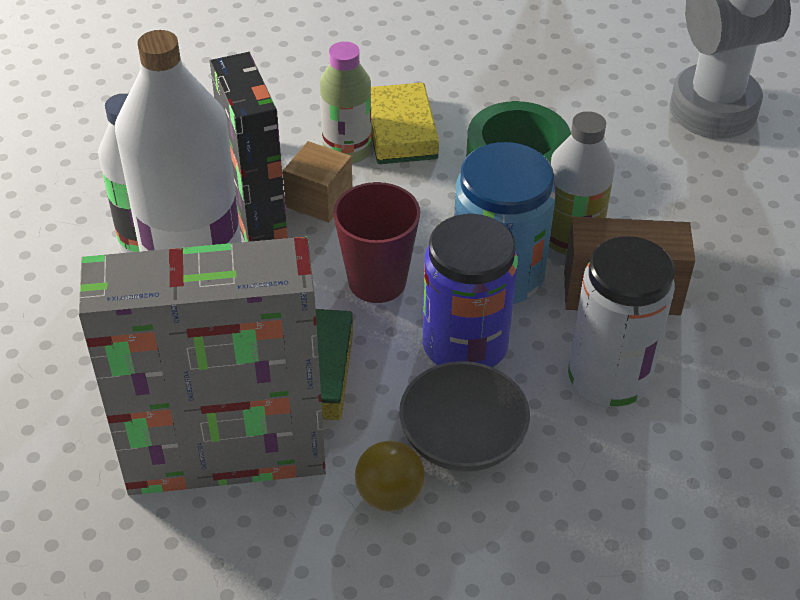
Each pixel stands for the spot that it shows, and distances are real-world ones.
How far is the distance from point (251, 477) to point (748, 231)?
0.557 m

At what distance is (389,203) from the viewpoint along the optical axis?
46.28 inches

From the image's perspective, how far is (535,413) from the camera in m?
1.105

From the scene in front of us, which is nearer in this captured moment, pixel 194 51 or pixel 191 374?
pixel 191 374

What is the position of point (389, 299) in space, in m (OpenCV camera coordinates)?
(-0.010, 0.000, 1.190)

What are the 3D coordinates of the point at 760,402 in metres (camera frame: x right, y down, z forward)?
(0.317, 0.090, 1.115)

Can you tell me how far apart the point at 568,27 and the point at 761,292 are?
1.456ft

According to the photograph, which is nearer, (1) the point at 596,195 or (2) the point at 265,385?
(2) the point at 265,385

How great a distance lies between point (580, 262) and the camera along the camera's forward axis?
44.81 inches

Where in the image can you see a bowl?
(464, 416)

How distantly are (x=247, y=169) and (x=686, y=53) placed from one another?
0.579m

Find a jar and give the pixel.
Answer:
[621,320]

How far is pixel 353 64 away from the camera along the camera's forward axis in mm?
1242

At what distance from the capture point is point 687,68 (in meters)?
1.376

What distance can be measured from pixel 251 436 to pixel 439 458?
15.3 centimetres

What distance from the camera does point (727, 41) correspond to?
1.258 m

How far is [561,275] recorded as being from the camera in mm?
1216

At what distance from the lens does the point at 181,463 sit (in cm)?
102.1
